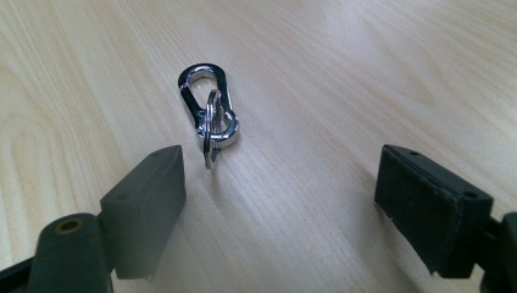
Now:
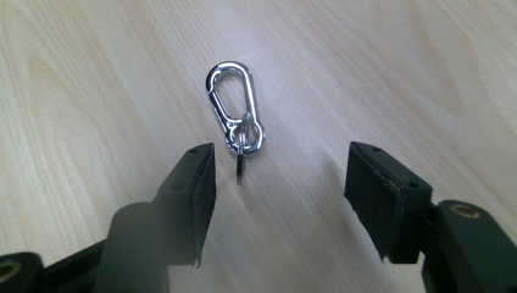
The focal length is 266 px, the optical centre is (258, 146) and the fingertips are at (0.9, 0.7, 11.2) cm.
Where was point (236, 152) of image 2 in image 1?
[203, 137]
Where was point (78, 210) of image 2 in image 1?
[3, 217]
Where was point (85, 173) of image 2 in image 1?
[25, 175]
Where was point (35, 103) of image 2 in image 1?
out of view
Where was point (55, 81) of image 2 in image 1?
[17, 85]
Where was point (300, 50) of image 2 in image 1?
[274, 59]
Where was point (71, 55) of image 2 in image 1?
[41, 64]
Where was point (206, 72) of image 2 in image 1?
[180, 76]
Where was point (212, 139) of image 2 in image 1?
[181, 134]
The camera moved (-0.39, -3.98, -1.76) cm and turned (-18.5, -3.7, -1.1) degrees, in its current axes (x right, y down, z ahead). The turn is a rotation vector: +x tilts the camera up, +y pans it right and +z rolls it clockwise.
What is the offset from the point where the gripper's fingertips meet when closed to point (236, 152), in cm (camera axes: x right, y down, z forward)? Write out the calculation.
In image 1: (203, 137)
Lens distortion: small
With the camera's turn undone = (203, 137) rotated by (18.5, 3.7, 1.1) degrees = (219, 47)
Shift in y = 47 - 152 = -105 px
Pixels from centre = 47 - 146 = -99 px
Depth = (focal length · move down - pixels from centre · move ahead) / shift = (266 · (-3.98) - (-99) · (-1.76)) / (-105) = (-1058.68 - 174.24) / (-105) = -1232.92 / (-105) = 11.7 cm
Right of the camera = (x - centre x) · depth / focal length = (236 - 258) · 11.7 / 266 = -1.0 cm
Down from the camera = (y - centre y) · depth / focal length = (152 - 146) · 11.7 / 266 = 0.3 cm
From the fingertips = (right, down, depth) - fingertips = (-1.0, 0.3, 11.7) - (0.9, 0.7, 11.2) = (-1.9, -0.4, 0.5) cm
Is that point where the fingertips would close? maybe
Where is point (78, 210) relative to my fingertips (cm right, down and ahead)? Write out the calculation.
In image 1: (3, 217)
Lens distortion: small
With the camera's turn undone = (3, 217) rotated by (18.5, 3.7, 1.1) degrees = (40, 124)
Shift in y = 124 - 210 = -86 px
Pixels from centre = 124 - 146 = -22 px
Depth = (focal length · move down - pixels from centre · move ahead) / shift = (266 · (-3.98) - (-22) · (-1.76)) / (-86) = (-1058.68 - 38.72) / (-86) = -1097.4 / (-86) = 12.8 cm
Right of the camera = (x - centre x) · depth / focal length = (78 - 258) · 12.8 / 266 = -8.7 cm
Down from the camera = (y - centre y) · depth / focal length = (210 - 146) · 12.8 / 266 = 3.1 cm
From the fingertips = (right, down, depth) - fingertips = (-8.7, 3.1, 12.8) - (0.9, 0.7, 11.2) = (-9.6, 2.4, 1.6) cm
Is that point where the fingertips would close? no
